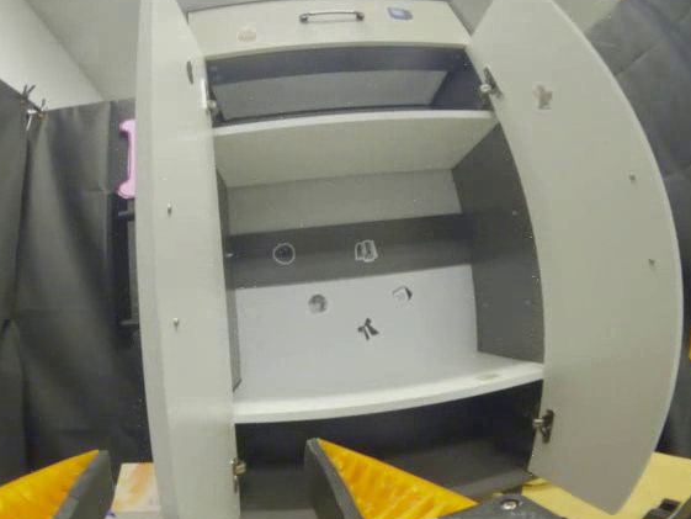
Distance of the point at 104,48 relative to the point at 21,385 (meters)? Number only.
2.443

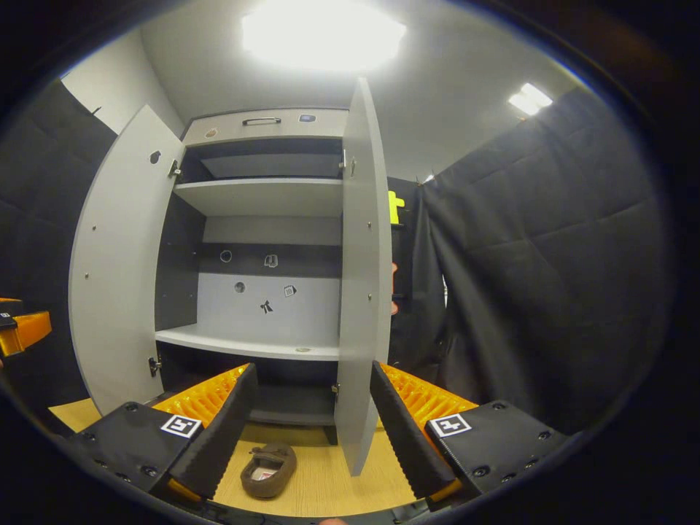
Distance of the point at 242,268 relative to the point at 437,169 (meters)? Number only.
1.554

